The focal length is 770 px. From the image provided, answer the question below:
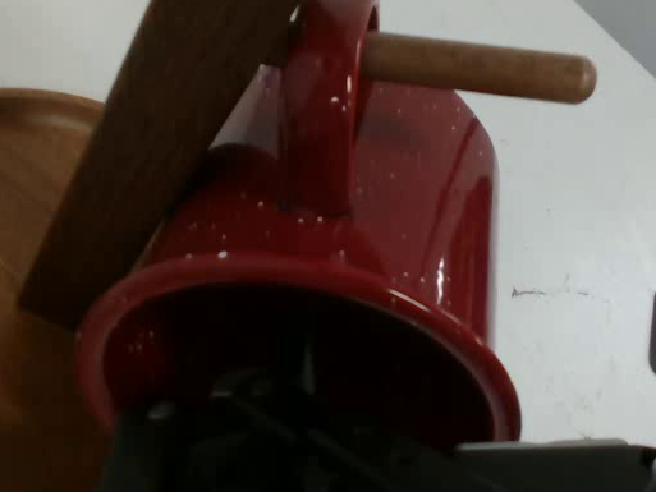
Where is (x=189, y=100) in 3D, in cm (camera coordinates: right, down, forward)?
(-2.8, -3.0, 16.0)

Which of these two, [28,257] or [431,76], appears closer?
[431,76]

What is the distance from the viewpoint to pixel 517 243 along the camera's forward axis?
0.370 m

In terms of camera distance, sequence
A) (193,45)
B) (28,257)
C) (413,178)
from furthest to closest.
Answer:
1. (28,257)
2. (413,178)
3. (193,45)

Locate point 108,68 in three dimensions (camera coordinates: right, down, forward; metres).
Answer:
(-0.087, -0.070, 0.309)

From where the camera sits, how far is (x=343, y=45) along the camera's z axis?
0.490 feet

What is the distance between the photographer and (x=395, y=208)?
16.2cm

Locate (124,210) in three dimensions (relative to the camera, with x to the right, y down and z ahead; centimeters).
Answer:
(-4.9, -0.9, 18.9)

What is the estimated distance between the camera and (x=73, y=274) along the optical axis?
0.701 feet

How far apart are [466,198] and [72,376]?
127 millimetres

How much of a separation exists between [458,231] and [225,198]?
51mm

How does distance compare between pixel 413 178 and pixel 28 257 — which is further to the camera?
pixel 28 257

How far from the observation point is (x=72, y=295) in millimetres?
222

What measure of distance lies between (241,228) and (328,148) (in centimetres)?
2.4

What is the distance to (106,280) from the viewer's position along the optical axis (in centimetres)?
21.3

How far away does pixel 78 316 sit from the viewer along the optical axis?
0.229m

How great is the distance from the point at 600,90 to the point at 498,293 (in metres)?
0.206

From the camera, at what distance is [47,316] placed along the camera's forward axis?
0.763 feet

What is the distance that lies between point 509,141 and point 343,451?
1.053ft

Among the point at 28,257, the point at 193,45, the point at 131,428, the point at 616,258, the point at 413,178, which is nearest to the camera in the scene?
the point at 131,428

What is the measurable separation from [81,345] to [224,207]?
0.146 ft

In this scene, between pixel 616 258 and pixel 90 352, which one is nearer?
pixel 90 352

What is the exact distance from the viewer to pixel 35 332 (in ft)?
0.758
